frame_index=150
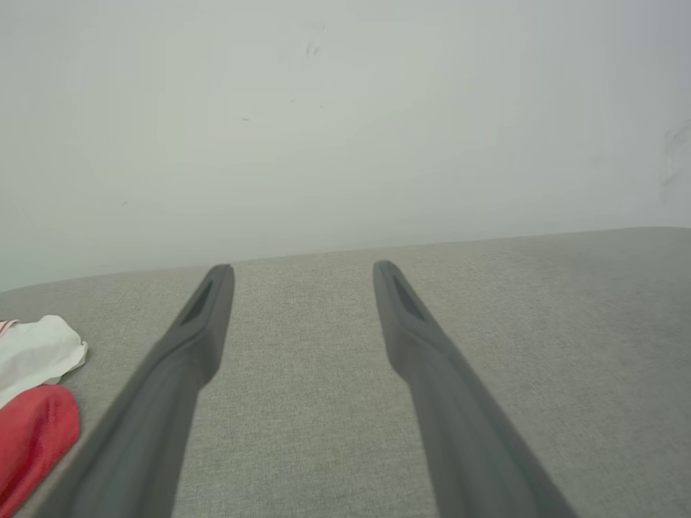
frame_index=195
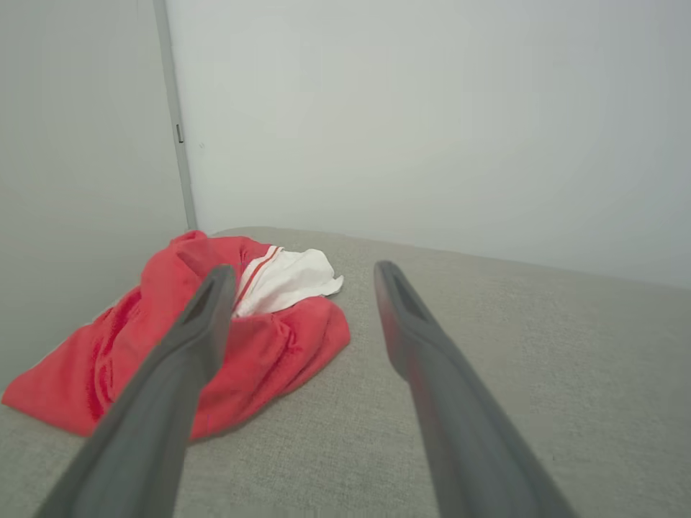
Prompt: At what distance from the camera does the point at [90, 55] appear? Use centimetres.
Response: Around 45.4 centimeters.

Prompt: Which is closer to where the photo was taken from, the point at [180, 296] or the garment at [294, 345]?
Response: The point at [180, 296].

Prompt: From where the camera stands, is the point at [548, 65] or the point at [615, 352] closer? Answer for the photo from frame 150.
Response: The point at [615, 352].

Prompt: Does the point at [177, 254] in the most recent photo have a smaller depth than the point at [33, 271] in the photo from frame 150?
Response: Yes.

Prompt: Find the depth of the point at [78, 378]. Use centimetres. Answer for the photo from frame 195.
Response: Around 24.3 centimeters.

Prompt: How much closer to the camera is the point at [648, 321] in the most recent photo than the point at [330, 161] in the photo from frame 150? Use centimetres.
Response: 20.8 centimeters.

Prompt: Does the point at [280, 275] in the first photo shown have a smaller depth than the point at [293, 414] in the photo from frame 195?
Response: No.

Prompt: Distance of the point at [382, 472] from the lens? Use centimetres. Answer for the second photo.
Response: Around 21.6 centimeters.

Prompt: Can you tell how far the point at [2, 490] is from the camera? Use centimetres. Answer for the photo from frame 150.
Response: Around 17.5 centimeters.

